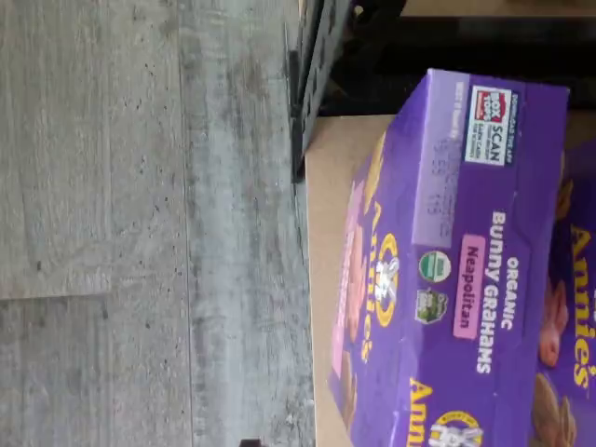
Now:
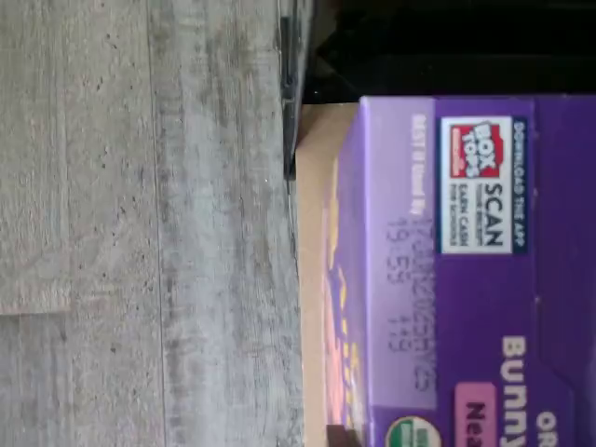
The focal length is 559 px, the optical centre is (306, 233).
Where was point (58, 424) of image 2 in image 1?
[99, 390]
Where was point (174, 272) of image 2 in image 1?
[200, 260]
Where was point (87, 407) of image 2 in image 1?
[124, 375]
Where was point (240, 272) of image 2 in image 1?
[255, 260]
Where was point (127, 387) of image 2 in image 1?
[159, 358]
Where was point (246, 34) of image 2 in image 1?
[259, 65]
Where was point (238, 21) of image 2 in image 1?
[253, 55]
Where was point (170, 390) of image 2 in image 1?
[196, 360]
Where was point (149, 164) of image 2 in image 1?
[179, 170]
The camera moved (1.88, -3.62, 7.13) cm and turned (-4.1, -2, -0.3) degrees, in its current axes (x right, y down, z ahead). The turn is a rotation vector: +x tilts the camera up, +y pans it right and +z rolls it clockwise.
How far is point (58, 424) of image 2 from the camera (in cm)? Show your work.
In image 1: (99, 390)
Lens distortion: small
Corrected for the turn = (99, 390) rotated by (4.1, 2, 0.3) degrees = (124, 345)
Shift in y = 345 − 424 = -79 px
Pixels from centre = 345 − 233 = 112 px
Depth = (focal length × move down − pixels from centre × move ahead) ÷ shift = (559 × (-3.62) − 112 × 7.13) ÷ (-79) = (-2023.58 − 798.56) ÷ (-79) = -2822.14 ÷ (-79) = 35.7 cm
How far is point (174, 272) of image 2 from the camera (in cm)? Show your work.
In image 1: (200, 260)
Lens distortion: small
Corrected for the turn = (200, 260) rotated by (4.1, 2, 0.3) degrees = (220, 219)
Shift in y = 219 − 272 = -53 px
Pixels from centre = 219 − 233 = -14 px
Depth = (focal length × move down − pixels from centre × move ahead) ÷ shift = (559 × (-3.62) − (-14) × 7.13) ÷ (-53) = (-2023.58 − (-99.82)) ÷ (-53) = -1923.76 ÷ (-53) = 36.3 cm
